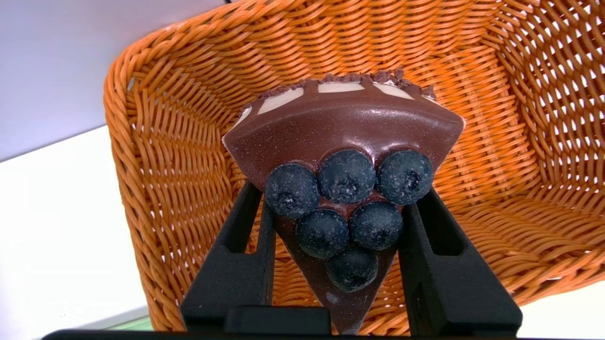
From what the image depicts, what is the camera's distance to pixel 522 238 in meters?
0.173

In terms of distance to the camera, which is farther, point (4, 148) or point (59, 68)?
point (4, 148)

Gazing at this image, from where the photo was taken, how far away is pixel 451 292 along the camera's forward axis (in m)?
0.066

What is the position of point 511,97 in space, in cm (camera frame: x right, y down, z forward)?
(15.4, -5.5, 22.6)

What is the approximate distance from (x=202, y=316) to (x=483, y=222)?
0.653 ft

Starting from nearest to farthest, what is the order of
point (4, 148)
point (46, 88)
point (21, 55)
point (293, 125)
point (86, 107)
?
1. point (293, 125)
2. point (21, 55)
3. point (46, 88)
4. point (86, 107)
5. point (4, 148)

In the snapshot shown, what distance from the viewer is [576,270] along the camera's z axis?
14.4 cm

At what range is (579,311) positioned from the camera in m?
0.219

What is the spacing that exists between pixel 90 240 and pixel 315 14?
262 mm

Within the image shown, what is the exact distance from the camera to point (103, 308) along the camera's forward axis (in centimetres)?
25.7

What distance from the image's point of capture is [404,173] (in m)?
0.079

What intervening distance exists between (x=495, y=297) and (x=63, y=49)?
0.760 feet

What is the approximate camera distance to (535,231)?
0.571ft

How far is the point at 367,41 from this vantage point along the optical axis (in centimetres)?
21.2

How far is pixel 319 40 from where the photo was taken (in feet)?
0.663

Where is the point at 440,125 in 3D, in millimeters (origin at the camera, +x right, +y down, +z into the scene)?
(35, -12, 80)

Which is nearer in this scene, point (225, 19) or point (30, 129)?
point (225, 19)

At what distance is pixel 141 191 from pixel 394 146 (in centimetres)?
14.9

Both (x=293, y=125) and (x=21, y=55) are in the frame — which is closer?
(x=293, y=125)

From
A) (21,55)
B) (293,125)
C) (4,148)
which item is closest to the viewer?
(293,125)

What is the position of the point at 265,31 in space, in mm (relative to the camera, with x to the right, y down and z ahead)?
(-24, -86, 188)

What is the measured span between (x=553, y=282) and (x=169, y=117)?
235 mm

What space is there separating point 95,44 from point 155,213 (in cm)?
10.6
